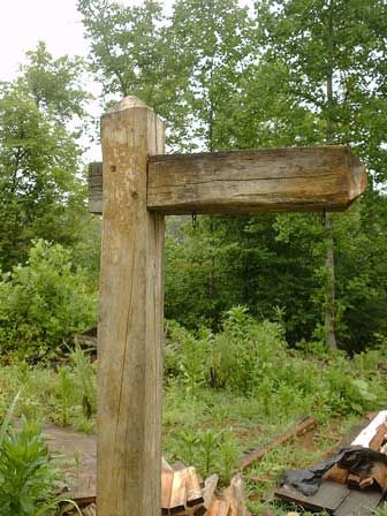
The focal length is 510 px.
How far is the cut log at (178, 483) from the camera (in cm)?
295.9
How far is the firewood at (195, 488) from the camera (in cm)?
296.9
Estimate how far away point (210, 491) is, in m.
3.103
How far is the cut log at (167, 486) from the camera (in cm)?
302.9
